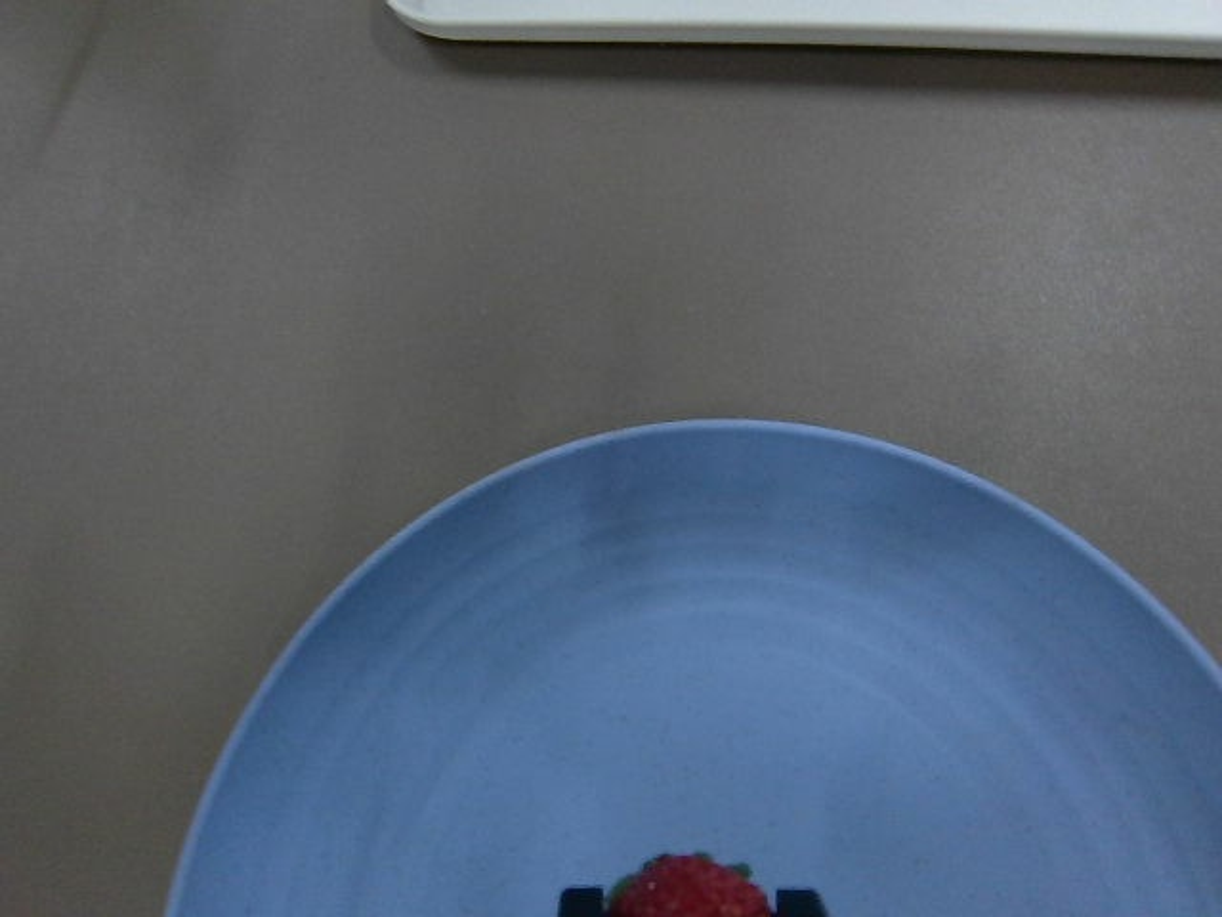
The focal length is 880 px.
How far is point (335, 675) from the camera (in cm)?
20.2
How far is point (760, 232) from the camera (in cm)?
25.3
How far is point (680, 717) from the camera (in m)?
0.20
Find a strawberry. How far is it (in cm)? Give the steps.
Location: (673, 887)
Edges: (617, 885), (755, 885)
Span in pixels = 755 − 617 = 138 px
Actual span ≈ 2.4 cm
Depth = focal length × actual span / span in pixels = 880 × 2.4 / 138 = 15.3 cm
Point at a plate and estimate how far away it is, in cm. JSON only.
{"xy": [799, 650], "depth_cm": 20.5}
